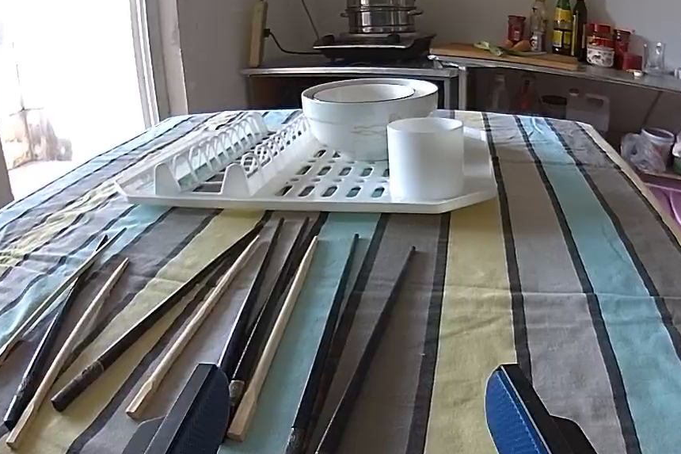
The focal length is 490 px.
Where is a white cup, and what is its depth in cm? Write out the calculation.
Pixel: (425, 149)
Endpoints: (388, 160), (462, 158)
Size in the image = √((462 − 388)² + (160 − 158)²) = 74 px
True size ≈ 6.3 cm
Depth = focal length × true size ÷ size in the image = 490 × 6.3 ÷ 74 = 41.7 cm
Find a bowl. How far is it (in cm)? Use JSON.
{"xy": [350, 113], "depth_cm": 48.1}
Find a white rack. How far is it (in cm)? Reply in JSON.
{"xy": [258, 160], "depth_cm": 48.5}
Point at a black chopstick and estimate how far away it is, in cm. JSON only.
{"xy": [337, 425], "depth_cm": 21.3}
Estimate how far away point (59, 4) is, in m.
2.360
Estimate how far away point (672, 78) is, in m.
1.260
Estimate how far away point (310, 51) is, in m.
1.865
